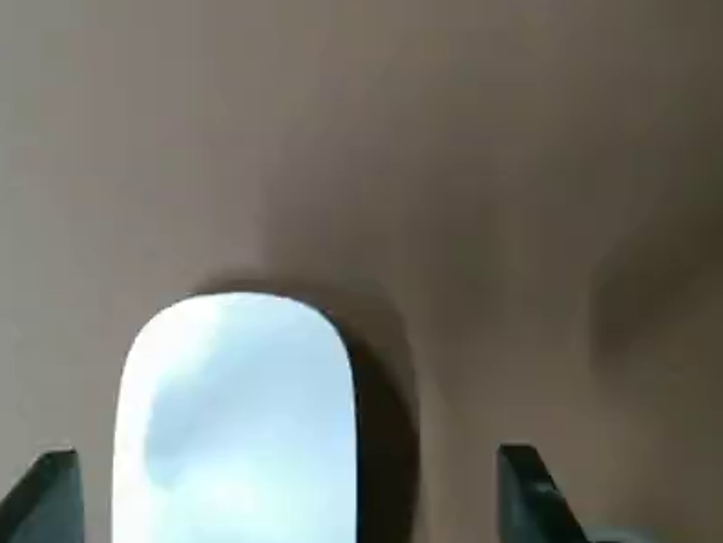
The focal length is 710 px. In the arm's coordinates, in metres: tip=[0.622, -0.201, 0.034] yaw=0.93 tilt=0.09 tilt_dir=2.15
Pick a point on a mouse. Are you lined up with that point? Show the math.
Mouse: at (236, 452)
Where the gripper would land: (296, 441)
Offset right in the image ≈ -0.014 m
Offset up in the image ≈ -0.003 m
Image right, in the arm's axes = (cos(yaw), sin(yaw)) = (cos(0.93), sin(0.93)) = (0.598, 0.802)
Image up, in the arm's axes = (-sin(yaw), cos(yaw)) = (-0.802, 0.598)
Move = offset right × image right + offset up × image up = -0.014 × (0.598, 0.802) + (-0.003) × (-0.802, 0.598) = (-0.006, -0.013) m
Goal = tip + move = (0.622, -0.201) + (-0.006, -0.013) = (0.616, -0.214) m
Distance to move = √((-0.006)² + (-0.013)²) = 0.014 m
Lined up (within 0.02 m)? 0.014 < 0.02, so yes
